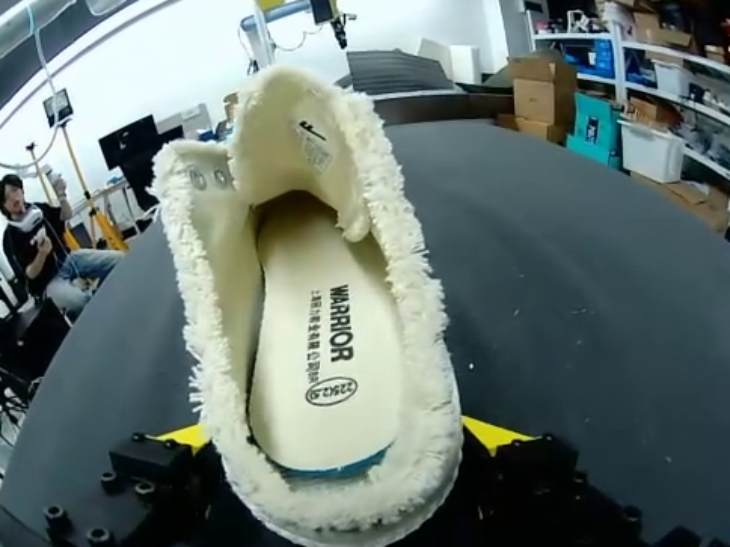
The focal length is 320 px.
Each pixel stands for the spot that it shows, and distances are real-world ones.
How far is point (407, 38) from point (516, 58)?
1.47m

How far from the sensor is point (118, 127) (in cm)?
222.4

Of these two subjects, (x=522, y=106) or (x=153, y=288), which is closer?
(x=153, y=288)

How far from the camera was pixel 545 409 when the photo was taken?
100 mm

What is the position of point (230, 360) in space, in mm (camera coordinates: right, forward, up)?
(-35, 75, -22)

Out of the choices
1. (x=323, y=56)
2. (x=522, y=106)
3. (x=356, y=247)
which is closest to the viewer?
(x=356, y=247)

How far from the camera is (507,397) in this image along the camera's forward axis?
0.356 ft

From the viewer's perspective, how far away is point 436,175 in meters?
0.34

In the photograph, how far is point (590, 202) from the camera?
0.25m

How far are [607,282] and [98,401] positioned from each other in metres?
0.31

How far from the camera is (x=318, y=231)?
147mm

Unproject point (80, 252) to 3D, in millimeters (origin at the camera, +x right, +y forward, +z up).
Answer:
(-1665, 1313, 176)

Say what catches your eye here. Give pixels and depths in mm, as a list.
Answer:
- insole (322, 332): 103 mm

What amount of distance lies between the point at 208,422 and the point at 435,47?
3.43m

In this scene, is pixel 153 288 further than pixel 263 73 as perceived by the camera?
Yes

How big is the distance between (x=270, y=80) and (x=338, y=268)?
78 mm

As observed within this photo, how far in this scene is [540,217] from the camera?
0.23 m

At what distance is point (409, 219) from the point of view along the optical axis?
79mm
